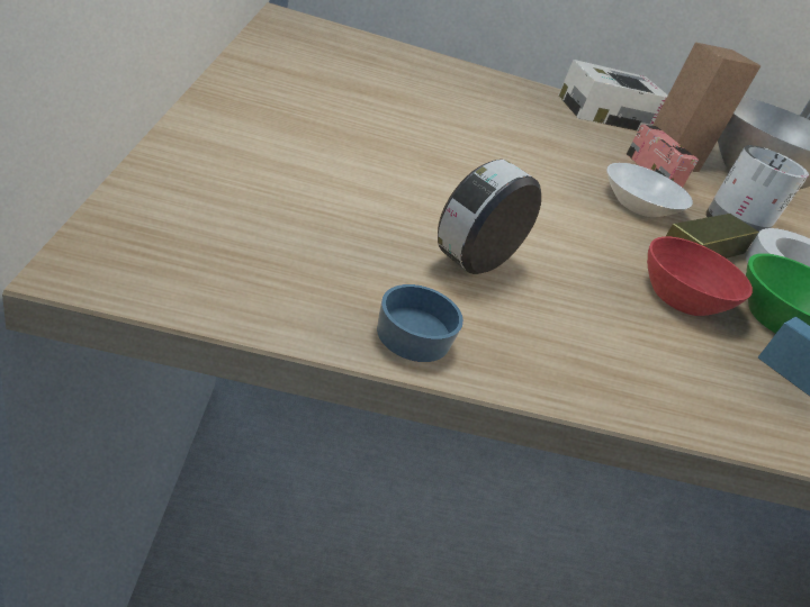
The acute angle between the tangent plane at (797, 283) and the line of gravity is 30°.
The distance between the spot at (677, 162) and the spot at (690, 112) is 8 centimetres.
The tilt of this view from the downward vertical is 54°.
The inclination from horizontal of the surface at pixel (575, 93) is 90°.
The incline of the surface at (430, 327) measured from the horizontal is 0°.
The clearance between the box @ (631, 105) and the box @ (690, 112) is 6 centimetres.
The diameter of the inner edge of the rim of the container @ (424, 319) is 5 centimetres.
